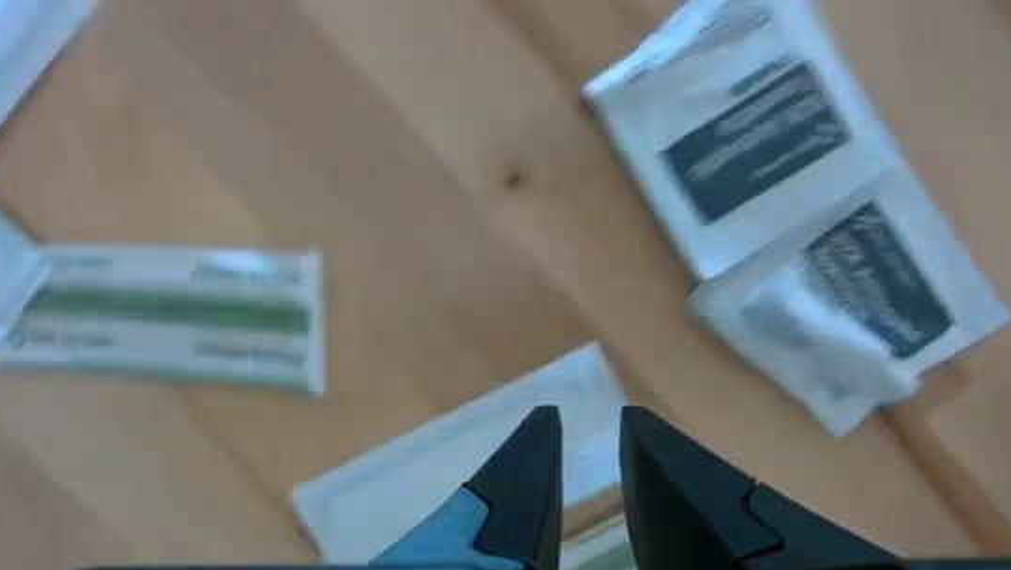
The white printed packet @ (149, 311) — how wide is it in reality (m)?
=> about 0.033 m
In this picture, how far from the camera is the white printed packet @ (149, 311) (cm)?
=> about 15.3 cm
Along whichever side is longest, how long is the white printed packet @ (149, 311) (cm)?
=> about 7.8 cm
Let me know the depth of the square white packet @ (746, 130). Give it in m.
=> about 0.138 m
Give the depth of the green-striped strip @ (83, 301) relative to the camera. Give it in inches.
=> about 6.1 in
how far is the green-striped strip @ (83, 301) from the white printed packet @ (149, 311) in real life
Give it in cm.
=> about 1.7 cm
